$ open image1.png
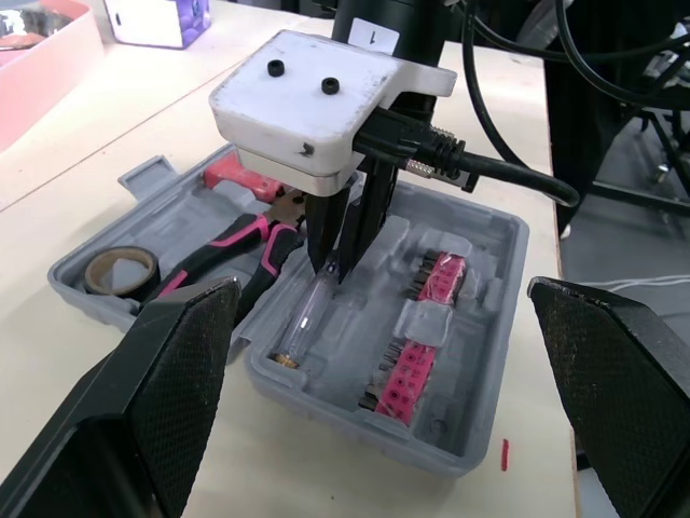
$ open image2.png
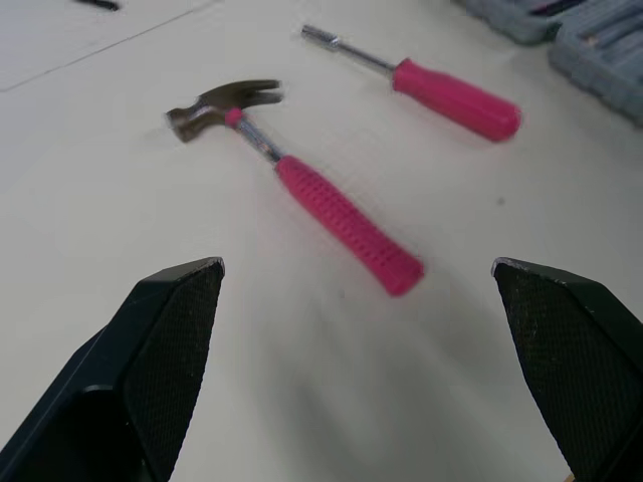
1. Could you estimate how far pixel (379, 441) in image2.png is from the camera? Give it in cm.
15.3
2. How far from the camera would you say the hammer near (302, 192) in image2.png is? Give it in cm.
20.9
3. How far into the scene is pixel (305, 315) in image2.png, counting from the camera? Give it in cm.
18.1
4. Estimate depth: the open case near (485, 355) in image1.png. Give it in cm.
22.8
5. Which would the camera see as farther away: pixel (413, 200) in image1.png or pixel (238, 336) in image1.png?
pixel (413, 200) in image1.png
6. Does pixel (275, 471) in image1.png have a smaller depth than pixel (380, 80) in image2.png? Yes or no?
yes
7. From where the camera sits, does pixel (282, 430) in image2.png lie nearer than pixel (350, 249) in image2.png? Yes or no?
yes
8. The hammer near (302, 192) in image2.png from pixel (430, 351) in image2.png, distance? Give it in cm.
10.0
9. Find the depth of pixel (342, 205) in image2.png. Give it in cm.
20.2
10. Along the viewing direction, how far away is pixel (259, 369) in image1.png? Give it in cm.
20.1
